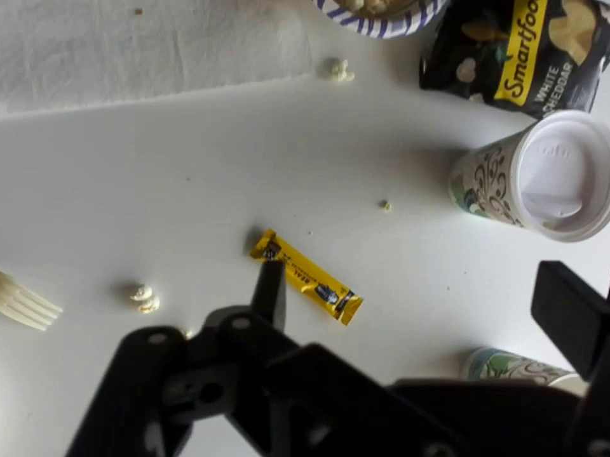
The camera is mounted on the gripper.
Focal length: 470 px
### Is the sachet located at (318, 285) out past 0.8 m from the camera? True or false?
False.

